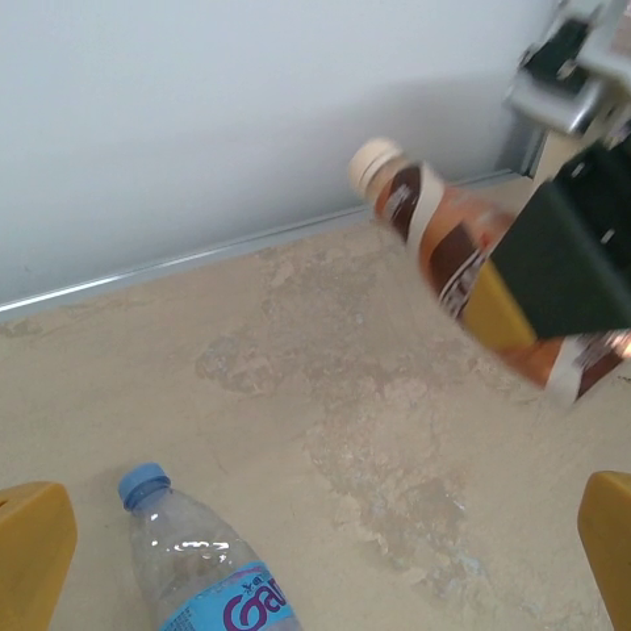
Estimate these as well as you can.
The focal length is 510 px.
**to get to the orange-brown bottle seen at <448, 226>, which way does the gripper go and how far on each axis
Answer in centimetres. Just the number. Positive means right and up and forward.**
[5.8, 0.5, 15.7]

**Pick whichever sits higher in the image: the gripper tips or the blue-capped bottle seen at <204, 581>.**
the gripper tips

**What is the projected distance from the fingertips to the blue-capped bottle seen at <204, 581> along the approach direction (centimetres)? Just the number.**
12.0

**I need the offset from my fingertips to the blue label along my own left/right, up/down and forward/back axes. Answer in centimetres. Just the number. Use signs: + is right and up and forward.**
[-3.9, -18.9, 10.9]

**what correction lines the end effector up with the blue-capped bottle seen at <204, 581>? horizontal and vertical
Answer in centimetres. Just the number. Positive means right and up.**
[-6.5, -18.9]

